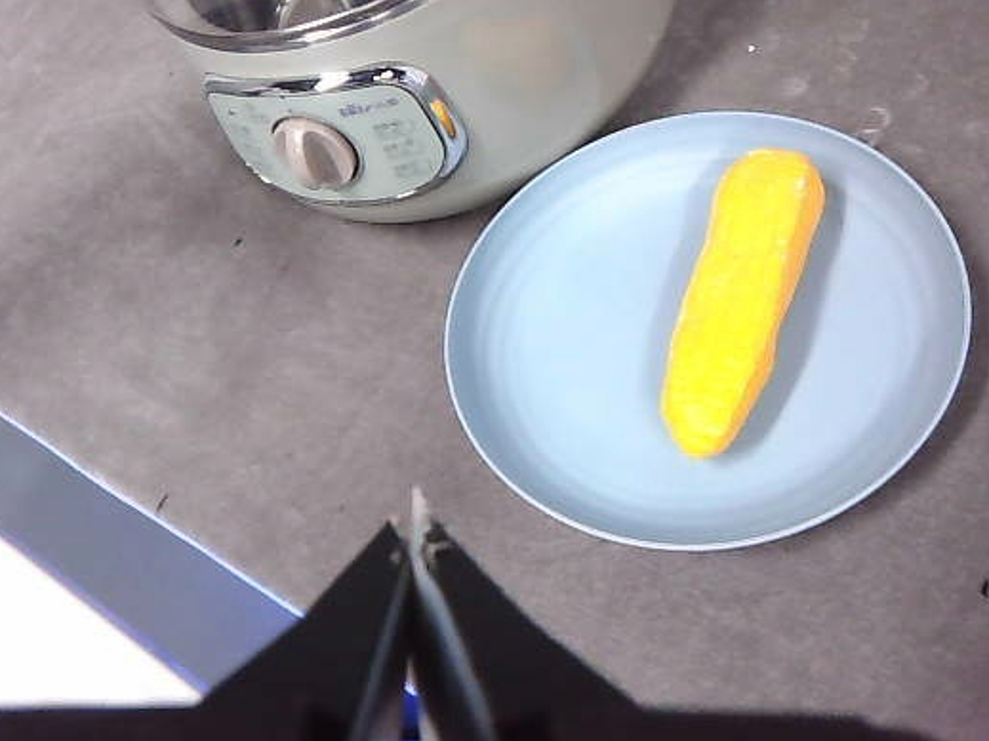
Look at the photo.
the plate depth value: 15 inches
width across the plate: 8 inches
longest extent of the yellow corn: 5 inches
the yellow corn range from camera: 13 inches
